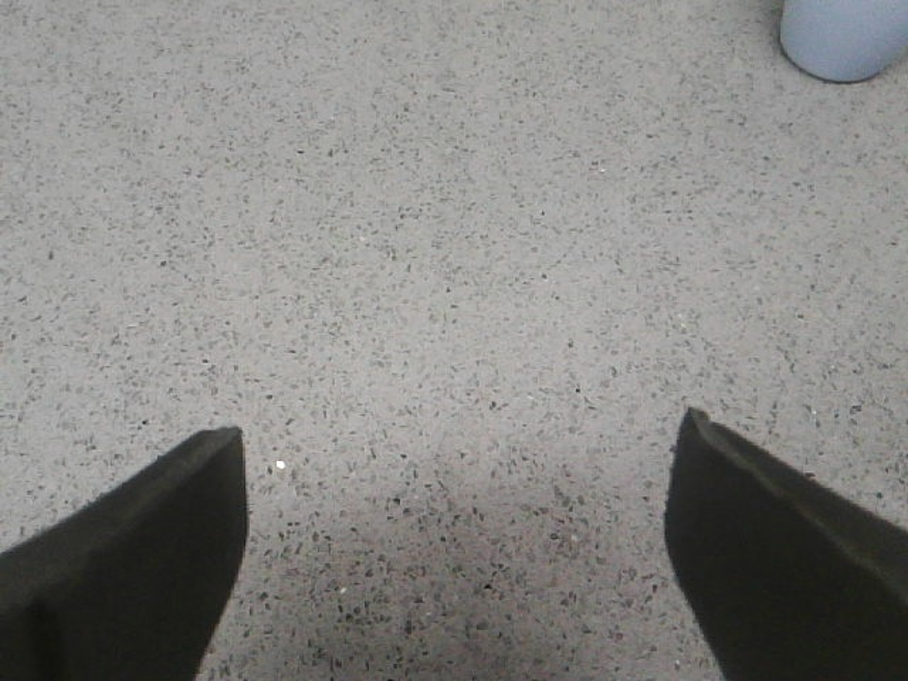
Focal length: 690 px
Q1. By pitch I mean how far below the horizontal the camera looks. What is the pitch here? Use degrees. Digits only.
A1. 65

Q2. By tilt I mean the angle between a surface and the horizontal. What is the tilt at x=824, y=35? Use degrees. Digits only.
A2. 89

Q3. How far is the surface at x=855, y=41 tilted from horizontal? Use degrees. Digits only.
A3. 90

